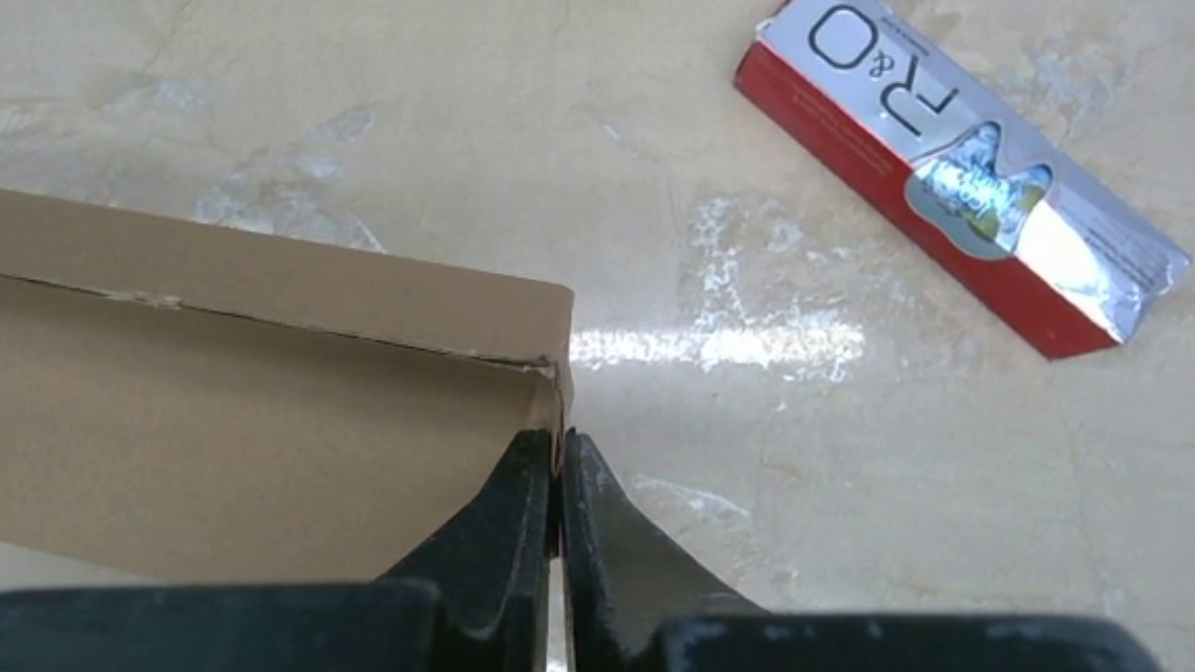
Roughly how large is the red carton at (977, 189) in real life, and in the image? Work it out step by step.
Physical size ≈ 18.3 cm
Edge pixels: (770, 19), (1139, 323)
Size in pixels = √((1139 − 770)² + (323 − 19)²) = 478 px
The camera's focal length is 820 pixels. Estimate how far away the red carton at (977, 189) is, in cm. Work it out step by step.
Depth = focal length × physical size / size in pixels = 820 × 18.3 / 478 = 31.4 cm
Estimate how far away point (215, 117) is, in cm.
36.0
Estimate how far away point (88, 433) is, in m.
0.172
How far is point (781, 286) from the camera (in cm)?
35.3
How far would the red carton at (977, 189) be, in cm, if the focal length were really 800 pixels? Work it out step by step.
Depth = focal length × physical size / size in pixels = 800 × 18.3 / 478 = 30.6 cm
